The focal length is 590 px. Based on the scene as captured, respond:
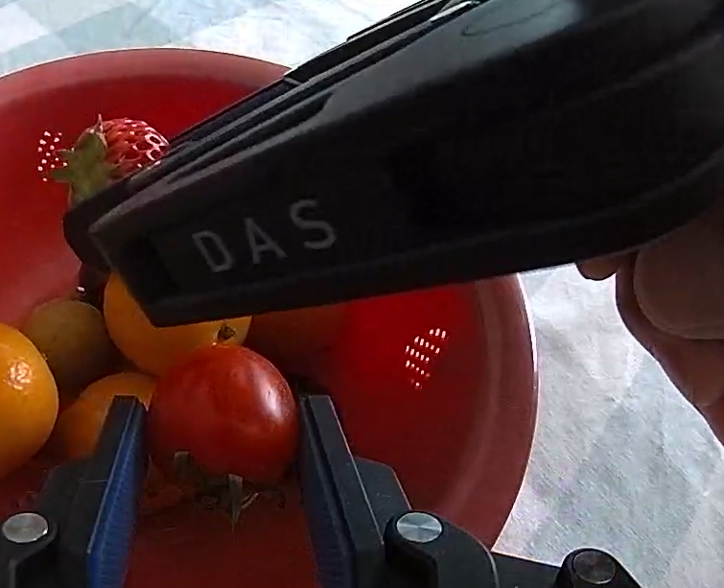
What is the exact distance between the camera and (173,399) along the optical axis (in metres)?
0.108

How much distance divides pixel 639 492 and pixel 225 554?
0.144 metres

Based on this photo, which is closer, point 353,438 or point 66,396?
point 66,396

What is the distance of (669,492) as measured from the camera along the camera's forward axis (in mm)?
190

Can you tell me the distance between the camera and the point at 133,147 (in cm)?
13.7

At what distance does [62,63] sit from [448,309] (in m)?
0.144

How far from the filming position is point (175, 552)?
13.4 cm

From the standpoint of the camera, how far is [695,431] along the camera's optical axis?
0.207m

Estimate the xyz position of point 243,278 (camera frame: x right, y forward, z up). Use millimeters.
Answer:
(-13, 65, 2)

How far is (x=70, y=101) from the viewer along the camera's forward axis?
0.168m

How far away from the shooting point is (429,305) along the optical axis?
0.163 m

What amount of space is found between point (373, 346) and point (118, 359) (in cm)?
7.3

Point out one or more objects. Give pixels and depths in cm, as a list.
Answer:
- red tomato (227,411): 10.7 cm
- strawberry (120,147): 13.6 cm

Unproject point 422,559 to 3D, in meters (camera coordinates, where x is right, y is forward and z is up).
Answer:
(0.010, 0.076, -0.036)

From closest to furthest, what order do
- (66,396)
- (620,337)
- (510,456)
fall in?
1. (510,456)
2. (66,396)
3. (620,337)

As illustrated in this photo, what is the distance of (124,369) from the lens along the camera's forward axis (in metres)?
0.147

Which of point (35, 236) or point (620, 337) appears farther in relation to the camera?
point (620, 337)

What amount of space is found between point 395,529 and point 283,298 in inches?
1.58
